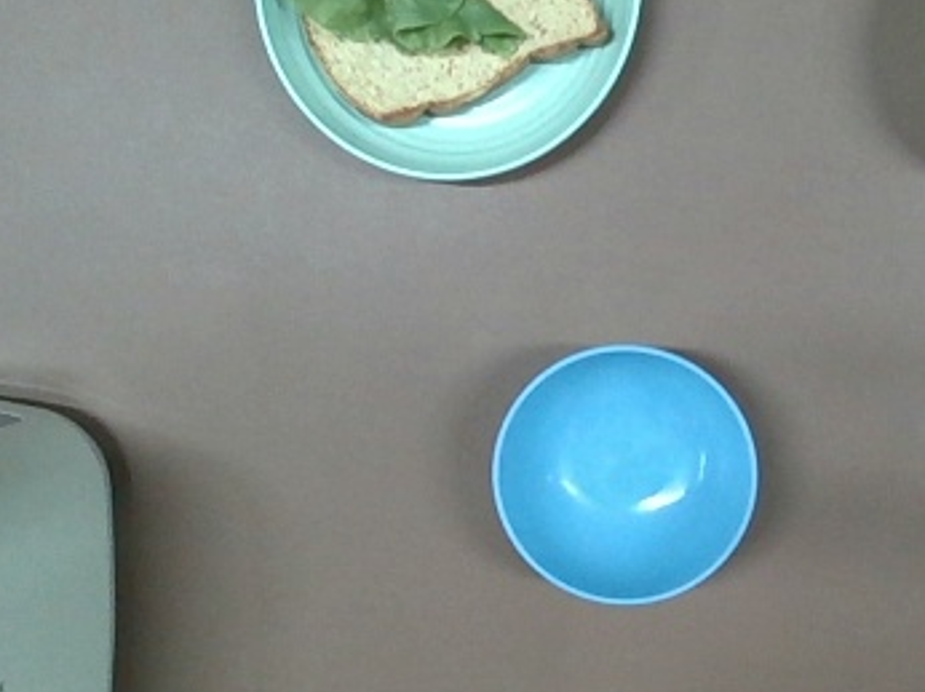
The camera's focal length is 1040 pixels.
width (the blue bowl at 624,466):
13.8 centimeters
